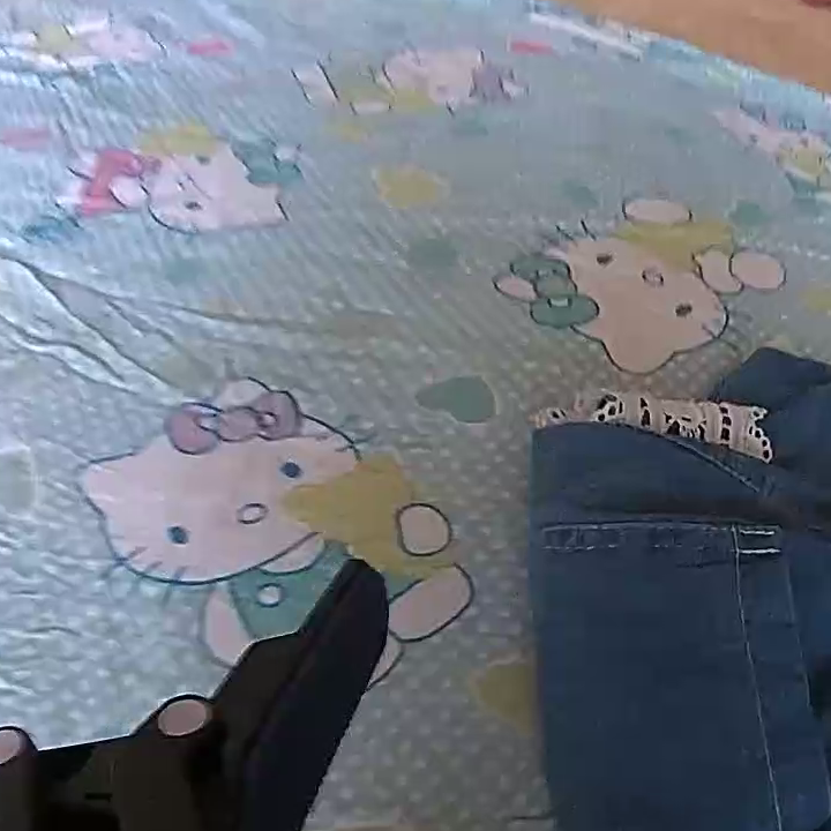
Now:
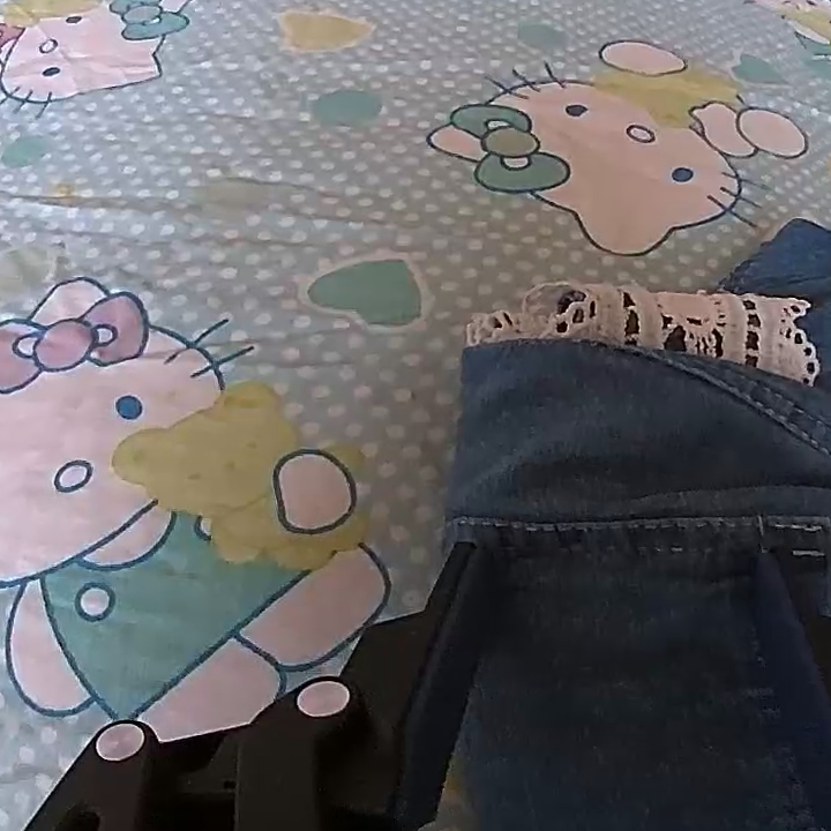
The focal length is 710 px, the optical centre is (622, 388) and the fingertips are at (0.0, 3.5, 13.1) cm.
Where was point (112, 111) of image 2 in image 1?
[251, 246]
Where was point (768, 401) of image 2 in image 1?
[733, 467]
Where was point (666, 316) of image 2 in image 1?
[667, 415]
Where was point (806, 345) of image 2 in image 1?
[763, 438]
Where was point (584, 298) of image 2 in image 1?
[615, 400]
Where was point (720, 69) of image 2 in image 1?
[719, 217]
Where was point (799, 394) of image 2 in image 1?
[755, 465]
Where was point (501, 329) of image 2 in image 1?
[559, 418]
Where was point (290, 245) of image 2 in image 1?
[400, 363]
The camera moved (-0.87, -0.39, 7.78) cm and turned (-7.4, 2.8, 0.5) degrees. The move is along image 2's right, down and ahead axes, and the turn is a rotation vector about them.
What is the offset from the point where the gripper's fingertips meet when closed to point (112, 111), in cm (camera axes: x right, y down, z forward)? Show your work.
Same point in image 1: (251, 246)
Lens distortion: too large to triangulate
Estimated depth ~ 16.4 cm
Right of the camera ~ -15.7 cm
Down from the camera ~ -8.5 cm
From the fingertips = (right, down, depth) - fingertips = (-15.7, -8.5, 16.4) - (0.0, 3.5, 13.1) = (-15.7, -12.0, 3.3) cm
Would closing now pinch that exact spot? no
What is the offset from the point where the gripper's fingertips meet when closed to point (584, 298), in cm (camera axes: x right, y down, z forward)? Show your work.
Same point in image 1: (615, 400)
Lens distortion: too large to triangulate
Estimated depth ~ 14.3 cm
Right of the camera = (x - centre x) * depth / focal length = (584 - 622) * 14.3 / 710 = -0.8 cm
Down from the camera = (y - centre y) * depth / focal length = (298 - 388) * 14.3 / 710 = -1.8 cm
From the fingertips = (right, down, depth) - fingertips = (-0.8, -1.8, 14.3) - (0.0, 3.5, 13.1) = (-0.8, -5.3, 1.2) cm
Would closing now pinch that exact spot? no
